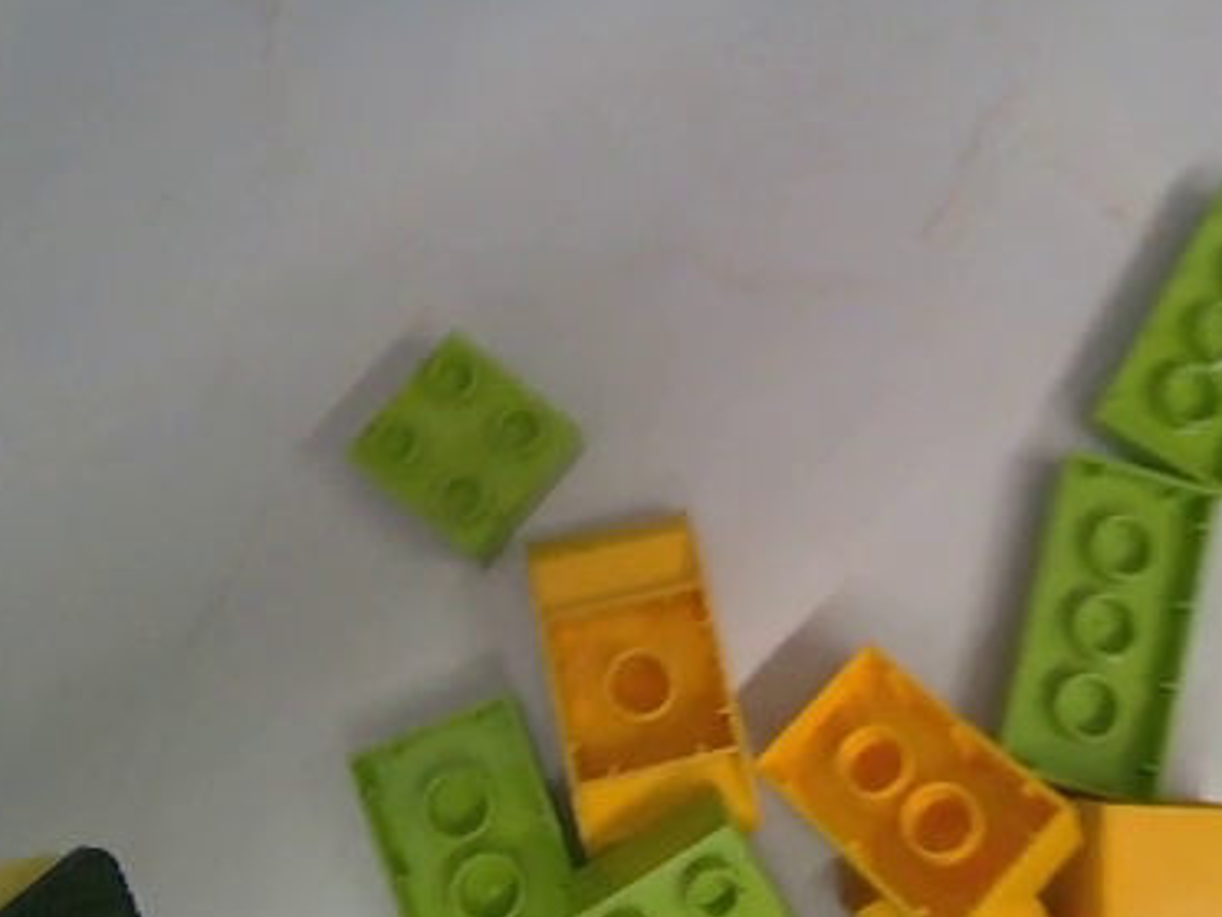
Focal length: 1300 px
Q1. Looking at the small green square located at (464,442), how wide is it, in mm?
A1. 34 mm

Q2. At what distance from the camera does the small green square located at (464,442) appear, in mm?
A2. 242 mm

